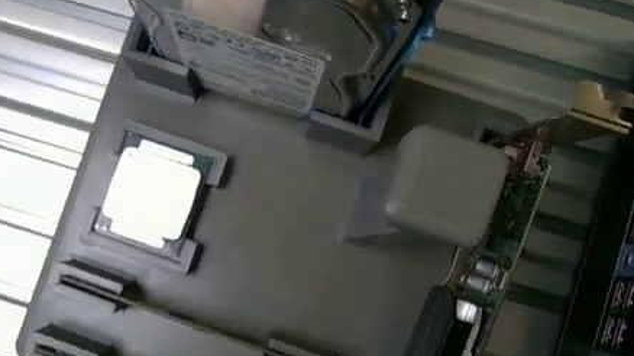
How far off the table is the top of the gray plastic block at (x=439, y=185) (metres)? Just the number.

0.145

